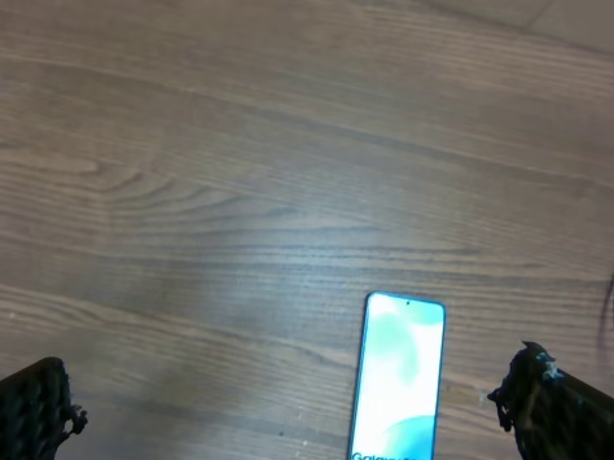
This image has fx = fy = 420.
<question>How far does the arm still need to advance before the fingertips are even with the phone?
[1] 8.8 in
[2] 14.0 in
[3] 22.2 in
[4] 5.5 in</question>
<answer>1</answer>
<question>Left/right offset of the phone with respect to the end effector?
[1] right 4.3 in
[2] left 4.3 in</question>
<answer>1</answer>
